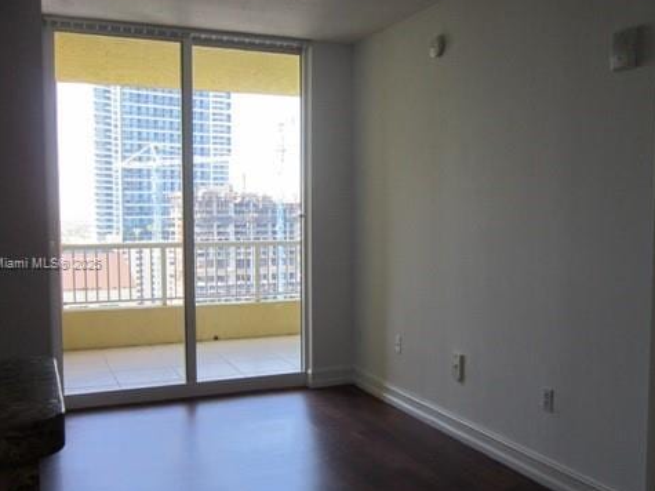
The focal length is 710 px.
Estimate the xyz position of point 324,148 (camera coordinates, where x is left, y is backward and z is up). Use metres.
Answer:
(0.02, -5.24, 0.71)

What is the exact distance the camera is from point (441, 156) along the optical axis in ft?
13.7

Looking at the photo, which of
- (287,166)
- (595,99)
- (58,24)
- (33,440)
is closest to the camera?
(33,440)

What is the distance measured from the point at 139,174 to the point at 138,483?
2.30m

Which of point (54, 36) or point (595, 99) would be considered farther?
point (54, 36)

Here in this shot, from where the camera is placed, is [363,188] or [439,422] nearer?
[439,422]

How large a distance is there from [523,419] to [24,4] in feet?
11.4

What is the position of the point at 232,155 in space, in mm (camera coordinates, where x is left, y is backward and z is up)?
(696, -5245, 662)

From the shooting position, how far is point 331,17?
4.50m

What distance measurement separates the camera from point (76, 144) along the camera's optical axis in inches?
187

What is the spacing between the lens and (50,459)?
12.2 ft

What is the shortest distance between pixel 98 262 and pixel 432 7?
10.6ft

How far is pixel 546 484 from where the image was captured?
3.31 meters

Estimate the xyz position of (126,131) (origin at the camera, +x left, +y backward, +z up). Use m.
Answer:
(1.38, -4.93, 0.78)

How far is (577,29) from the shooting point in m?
3.13

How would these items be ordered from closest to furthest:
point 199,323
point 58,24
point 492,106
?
point 492,106
point 58,24
point 199,323

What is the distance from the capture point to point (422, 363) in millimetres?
4448

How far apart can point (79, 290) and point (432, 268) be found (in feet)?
10.8

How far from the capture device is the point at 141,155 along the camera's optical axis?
4954mm

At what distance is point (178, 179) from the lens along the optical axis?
16.5 ft

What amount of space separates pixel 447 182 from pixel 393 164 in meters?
0.68

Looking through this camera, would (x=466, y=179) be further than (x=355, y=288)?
No

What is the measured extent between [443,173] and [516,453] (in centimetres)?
163
